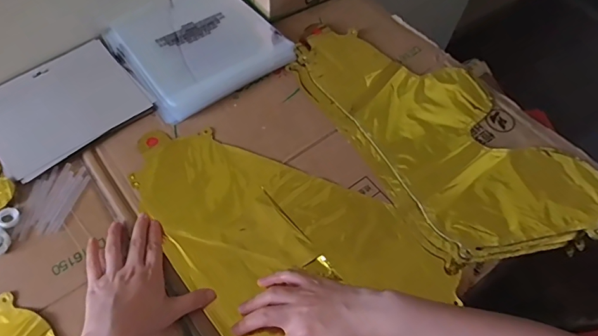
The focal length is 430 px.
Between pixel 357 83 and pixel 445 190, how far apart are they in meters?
0.195

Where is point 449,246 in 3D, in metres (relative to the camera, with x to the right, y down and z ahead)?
(0.172, 0.091, 0.513)

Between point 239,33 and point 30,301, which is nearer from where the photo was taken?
point 30,301

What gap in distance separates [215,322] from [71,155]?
11.43 inches

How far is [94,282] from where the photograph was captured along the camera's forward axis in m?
0.426

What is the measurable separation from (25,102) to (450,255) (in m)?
0.588

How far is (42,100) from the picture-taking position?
568 millimetres

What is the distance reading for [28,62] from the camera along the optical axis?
0.630 m

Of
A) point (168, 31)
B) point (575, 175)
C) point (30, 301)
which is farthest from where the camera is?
point (168, 31)

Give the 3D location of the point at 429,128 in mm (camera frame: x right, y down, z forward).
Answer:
(173, -54, 598)

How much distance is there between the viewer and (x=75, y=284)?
1.480 ft

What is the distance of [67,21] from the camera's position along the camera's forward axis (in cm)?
63.8

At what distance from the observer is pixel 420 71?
2.149 feet

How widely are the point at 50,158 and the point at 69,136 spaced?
38mm

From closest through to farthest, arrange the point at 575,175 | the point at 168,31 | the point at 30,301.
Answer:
the point at 30,301 → the point at 575,175 → the point at 168,31

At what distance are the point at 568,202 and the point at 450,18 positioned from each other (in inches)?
36.24

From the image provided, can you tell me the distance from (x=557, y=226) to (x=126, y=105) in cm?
57.3

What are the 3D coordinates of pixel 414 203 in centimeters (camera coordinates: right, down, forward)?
(13.9, 4.4, 53.7)

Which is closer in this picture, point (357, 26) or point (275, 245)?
point (275, 245)

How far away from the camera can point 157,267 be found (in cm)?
45.1

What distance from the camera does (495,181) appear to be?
564 millimetres

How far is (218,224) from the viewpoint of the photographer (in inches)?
19.57

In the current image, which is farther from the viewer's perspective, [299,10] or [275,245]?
[299,10]
